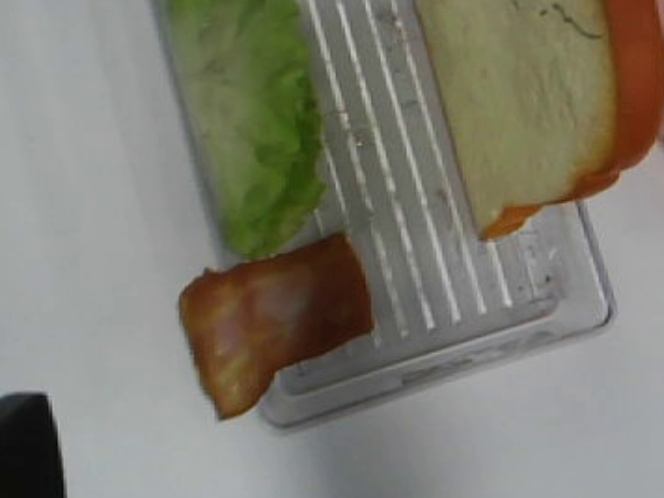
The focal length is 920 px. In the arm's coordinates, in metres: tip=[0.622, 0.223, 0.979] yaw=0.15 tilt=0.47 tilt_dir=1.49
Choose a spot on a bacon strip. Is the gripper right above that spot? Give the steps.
Bacon strip: at (256, 318)
Spot straight below the gripper: (322, 344)
Gap right in the picture ≈ -0.026 m
Gap up in the picture ≈ 0.012 m
Picture right, in the arm's axes = (cos(yaw), sin(yaw)) = (cos(0.15), sin(0.15)) = (0.989, 0.149)
Picture up, in the arm's axes = (-sin(yaw), cos(yaw)) = (-0.149, 0.989)
Move = gap right × picture right + gap up × picture up = -0.026 × (0.989, 0.149) + 0.012 × (-0.149, 0.989) = (-0.028, 0.008) m
Target = tip + move = (0.622, 0.223) + (-0.028, 0.008) = (0.594, 0.231) m
Distance to move = √((-0.028)² + 0.008²) = 0.029 m
Lined up (within 0.02 m)? 0.029 ≥ 0.02, so no
